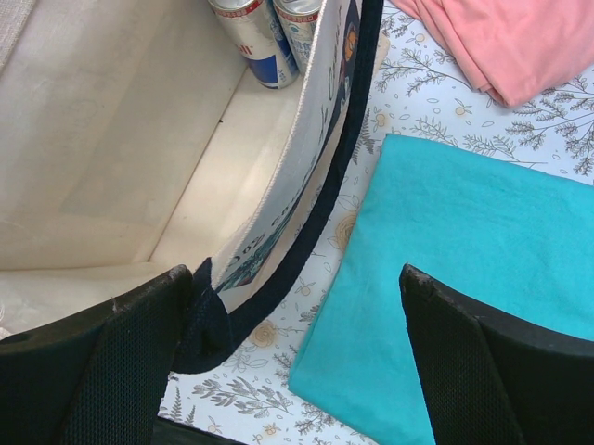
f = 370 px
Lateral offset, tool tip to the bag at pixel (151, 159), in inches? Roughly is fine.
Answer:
Laterally, the bag at pixel (151, 159) lies away from the gripper tips by 5 inches to the left.
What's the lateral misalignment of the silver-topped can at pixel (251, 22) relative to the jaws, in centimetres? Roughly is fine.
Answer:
To line the gripper up with the silver-topped can at pixel (251, 22), it needs to move 4 centimetres to the left.
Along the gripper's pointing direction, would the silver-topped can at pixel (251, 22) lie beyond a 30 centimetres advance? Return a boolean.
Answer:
false
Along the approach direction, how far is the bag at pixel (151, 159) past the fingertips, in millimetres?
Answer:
Ignoring sideways offset, the bag at pixel (151, 159) is ahead of the fingertips along the tool axis by 185 millimetres.
